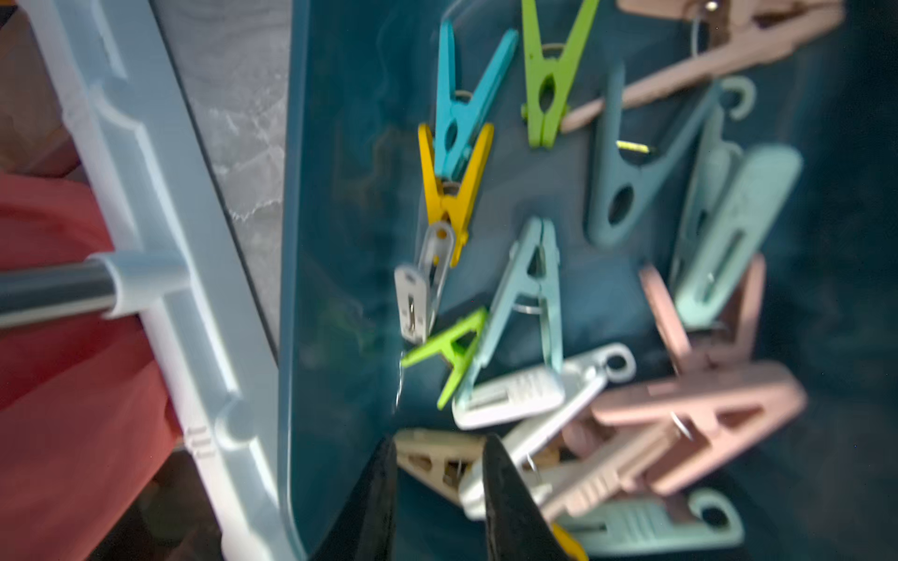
**Which image direction, left or right, takes a centred tool toward the dark blue bin at (812, 487)?
A) right B) left**
A

**Compared with the right side of the image, does the left side show more or less of the dark blue bin at (812, 487)?
A) less B) more**
A

